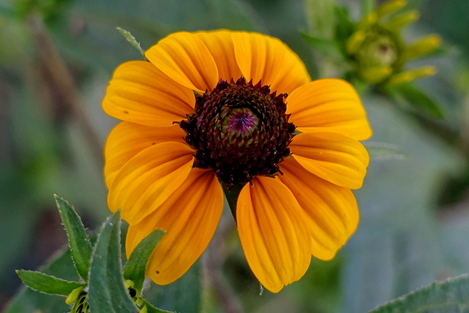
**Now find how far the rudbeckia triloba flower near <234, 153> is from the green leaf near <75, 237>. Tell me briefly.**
Estimated: 2.3 centimeters.

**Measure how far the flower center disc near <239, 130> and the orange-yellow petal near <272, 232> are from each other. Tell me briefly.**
That's roughly 1.4 centimeters.

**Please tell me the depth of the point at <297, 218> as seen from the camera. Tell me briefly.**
Somewhere near 10.5 centimeters.

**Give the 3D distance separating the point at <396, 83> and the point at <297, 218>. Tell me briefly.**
Approximately 4.1 centimeters.

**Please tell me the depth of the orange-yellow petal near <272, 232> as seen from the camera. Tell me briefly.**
10.5 centimeters.

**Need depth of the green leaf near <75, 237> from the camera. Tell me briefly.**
It's about 10.1 centimeters away.

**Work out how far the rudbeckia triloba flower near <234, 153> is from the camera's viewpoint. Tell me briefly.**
Depth: 10.6 centimeters.

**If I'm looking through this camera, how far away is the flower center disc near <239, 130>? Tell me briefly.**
It's roughly 10.6 centimeters from the lens.

